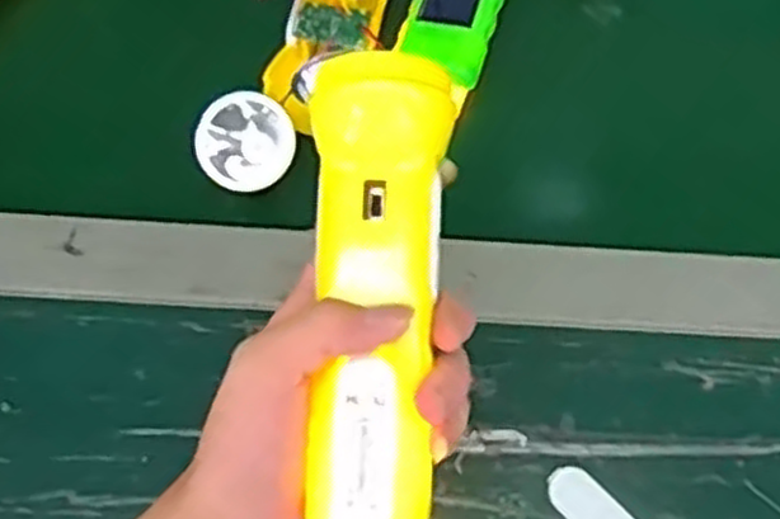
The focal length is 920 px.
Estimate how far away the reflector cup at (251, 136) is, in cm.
43.5
